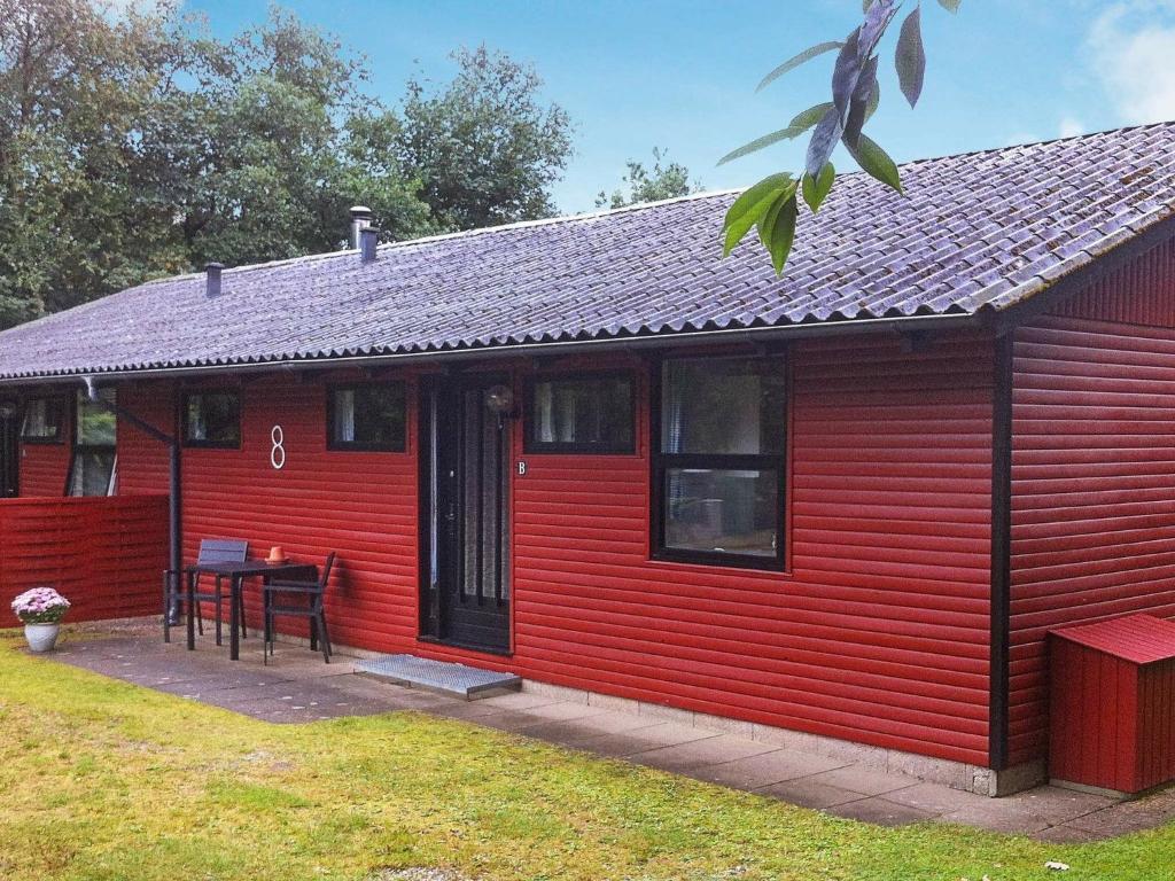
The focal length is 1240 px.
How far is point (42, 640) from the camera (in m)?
10.367
